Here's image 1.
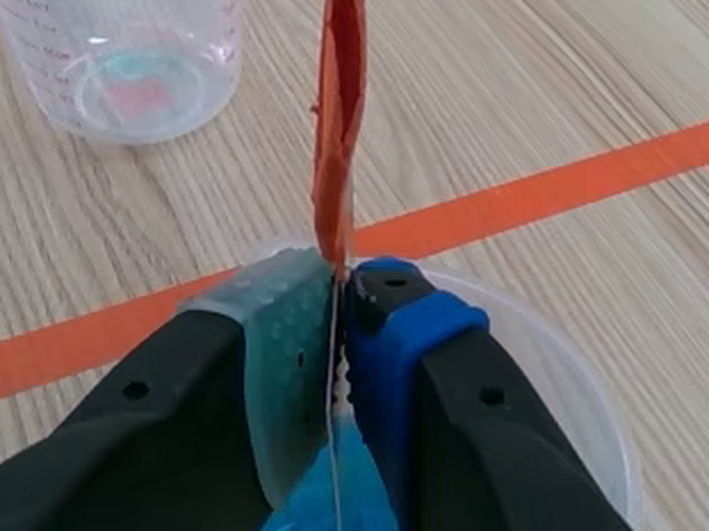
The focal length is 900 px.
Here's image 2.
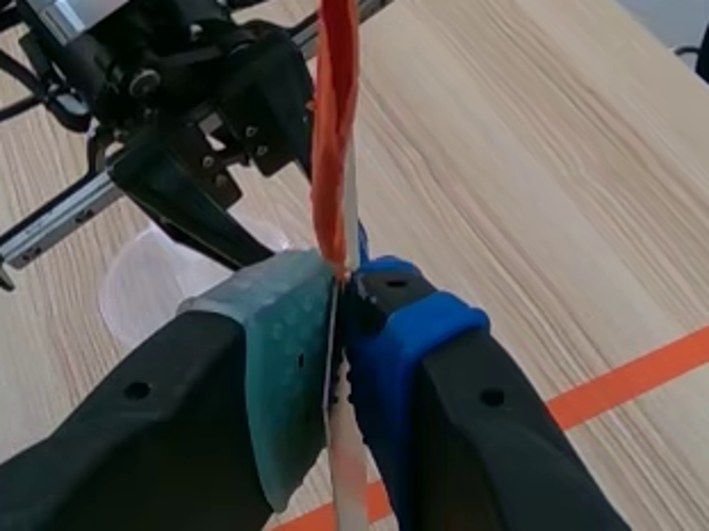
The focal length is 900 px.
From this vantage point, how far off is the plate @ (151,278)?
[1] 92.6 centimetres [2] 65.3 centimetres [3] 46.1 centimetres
[3] 46.1 centimetres
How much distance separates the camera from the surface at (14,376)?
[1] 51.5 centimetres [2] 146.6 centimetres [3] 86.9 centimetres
[1] 51.5 centimetres
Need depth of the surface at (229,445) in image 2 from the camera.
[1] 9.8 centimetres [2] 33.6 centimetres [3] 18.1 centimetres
[1] 9.8 centimetres
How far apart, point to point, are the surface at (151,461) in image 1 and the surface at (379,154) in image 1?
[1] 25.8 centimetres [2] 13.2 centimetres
[1] 25.8 centimetres
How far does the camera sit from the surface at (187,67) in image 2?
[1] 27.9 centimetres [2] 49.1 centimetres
[1] 27.9 centimetres
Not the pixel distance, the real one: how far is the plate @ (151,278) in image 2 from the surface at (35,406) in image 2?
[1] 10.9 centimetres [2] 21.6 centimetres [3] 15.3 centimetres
[1] 10.9 centimetres
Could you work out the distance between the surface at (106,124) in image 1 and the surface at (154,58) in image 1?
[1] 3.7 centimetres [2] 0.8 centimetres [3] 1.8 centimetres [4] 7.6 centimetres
[1] 3.7 centimetres
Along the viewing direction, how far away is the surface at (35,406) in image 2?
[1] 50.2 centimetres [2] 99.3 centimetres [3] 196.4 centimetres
[1] 50.2 centimetres
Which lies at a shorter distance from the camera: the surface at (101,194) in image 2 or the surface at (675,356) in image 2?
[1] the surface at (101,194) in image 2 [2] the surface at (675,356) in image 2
[1] the surface at (101,194) in image 2
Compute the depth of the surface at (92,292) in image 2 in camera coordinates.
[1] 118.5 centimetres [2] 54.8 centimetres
[2] 54.8 centimetres
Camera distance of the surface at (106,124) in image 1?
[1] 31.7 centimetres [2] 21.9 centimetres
[1] 31.7 centimetres
